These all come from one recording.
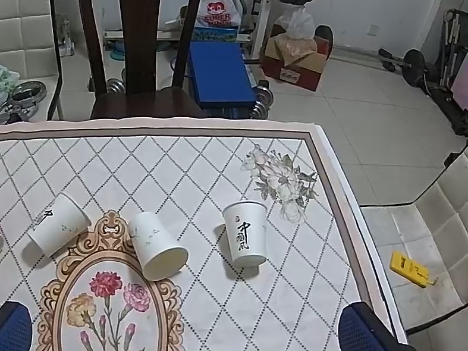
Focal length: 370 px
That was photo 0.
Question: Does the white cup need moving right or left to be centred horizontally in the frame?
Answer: right

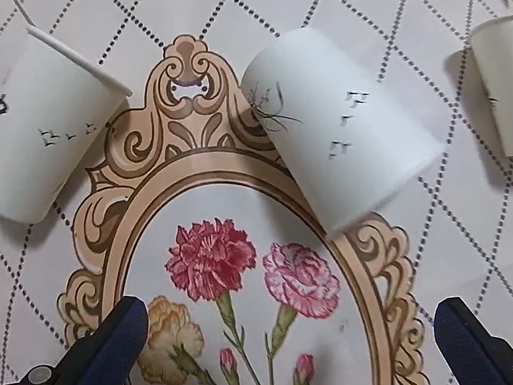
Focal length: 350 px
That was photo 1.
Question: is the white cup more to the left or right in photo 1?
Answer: right

